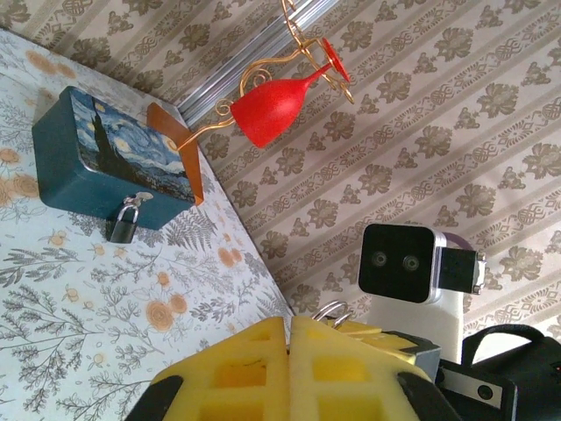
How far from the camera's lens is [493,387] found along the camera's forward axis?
0.15 meters

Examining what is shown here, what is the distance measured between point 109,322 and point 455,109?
0.69 m

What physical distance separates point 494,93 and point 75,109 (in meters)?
0.70

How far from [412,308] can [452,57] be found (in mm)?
652

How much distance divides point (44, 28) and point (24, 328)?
17.96 inches

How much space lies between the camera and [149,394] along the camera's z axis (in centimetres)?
5.9

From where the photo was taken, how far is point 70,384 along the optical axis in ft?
0.95

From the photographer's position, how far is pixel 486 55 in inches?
25.58

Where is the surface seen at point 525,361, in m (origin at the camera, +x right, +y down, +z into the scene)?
(0.145, 0.090, 0.202)

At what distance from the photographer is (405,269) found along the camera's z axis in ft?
0.61

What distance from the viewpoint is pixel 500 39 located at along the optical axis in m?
0.64

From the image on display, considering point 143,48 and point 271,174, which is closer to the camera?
point 143,48

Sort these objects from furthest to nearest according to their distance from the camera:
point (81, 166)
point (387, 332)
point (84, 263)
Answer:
point (84, 263), point (81, 166), point (387, 332)

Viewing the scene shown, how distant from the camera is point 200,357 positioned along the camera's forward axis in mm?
71

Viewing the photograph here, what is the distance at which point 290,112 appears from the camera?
1.639 feet

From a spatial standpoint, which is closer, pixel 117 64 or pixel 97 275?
pixel 97 275

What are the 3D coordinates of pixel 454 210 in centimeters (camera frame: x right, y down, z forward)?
(33.6, -0.2, 66.9)

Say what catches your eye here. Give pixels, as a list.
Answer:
- key ring (333, 311)
